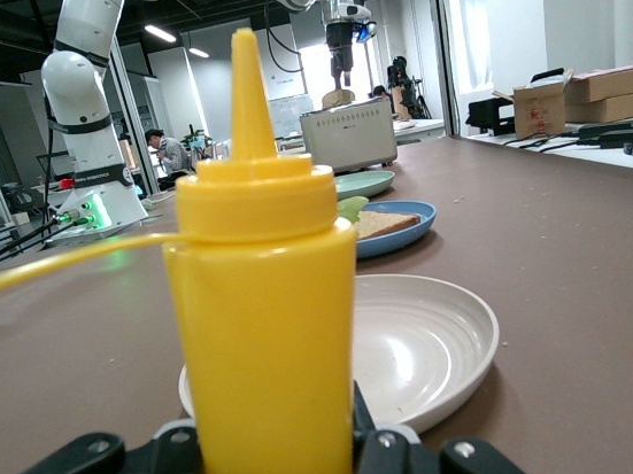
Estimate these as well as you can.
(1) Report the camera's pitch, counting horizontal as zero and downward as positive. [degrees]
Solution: 15 deg
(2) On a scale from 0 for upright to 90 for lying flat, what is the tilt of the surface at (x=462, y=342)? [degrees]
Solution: 74 deg
